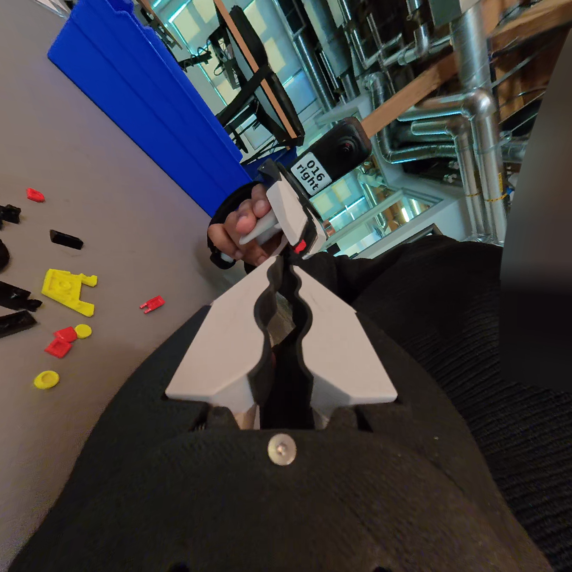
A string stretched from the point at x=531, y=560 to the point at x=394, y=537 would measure 2.3 cm.
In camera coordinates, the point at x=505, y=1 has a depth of 212.2 cm.
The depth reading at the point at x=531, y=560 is 4.0 cm.
